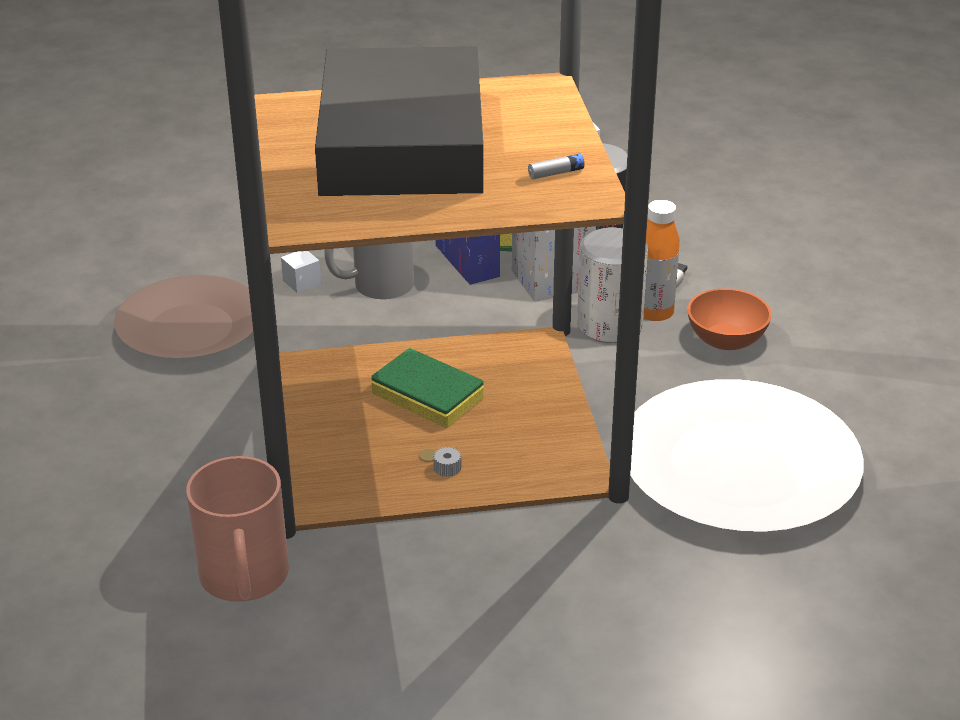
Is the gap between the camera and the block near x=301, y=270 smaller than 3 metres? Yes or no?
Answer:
yes
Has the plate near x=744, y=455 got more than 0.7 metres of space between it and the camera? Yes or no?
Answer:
yes
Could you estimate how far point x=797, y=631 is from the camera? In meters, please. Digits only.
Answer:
1.42
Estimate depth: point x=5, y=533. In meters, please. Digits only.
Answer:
1.53
